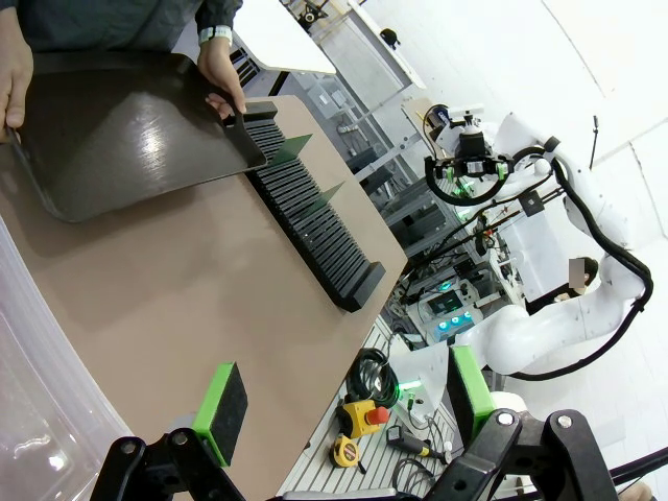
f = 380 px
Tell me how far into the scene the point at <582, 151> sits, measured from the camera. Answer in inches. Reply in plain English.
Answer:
106.5 inches or so.
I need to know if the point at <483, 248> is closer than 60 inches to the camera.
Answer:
No.
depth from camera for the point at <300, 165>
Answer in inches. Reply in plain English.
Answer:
Its depth is about 33.2 inches.
